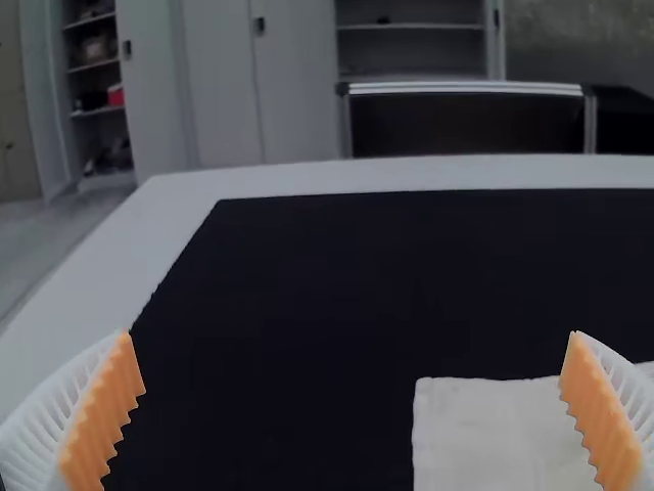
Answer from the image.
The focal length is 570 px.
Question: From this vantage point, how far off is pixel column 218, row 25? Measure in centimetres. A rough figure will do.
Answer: 332 centimetres

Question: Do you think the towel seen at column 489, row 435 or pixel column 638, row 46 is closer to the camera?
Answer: the towel seen at column 489, row 435

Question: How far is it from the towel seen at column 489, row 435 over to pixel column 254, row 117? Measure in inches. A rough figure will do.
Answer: 136 inches

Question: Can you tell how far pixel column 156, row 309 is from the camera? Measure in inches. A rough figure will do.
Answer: 23 inches

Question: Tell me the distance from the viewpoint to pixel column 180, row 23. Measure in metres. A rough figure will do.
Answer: 3.33 metres

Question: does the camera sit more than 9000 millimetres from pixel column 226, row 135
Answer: no

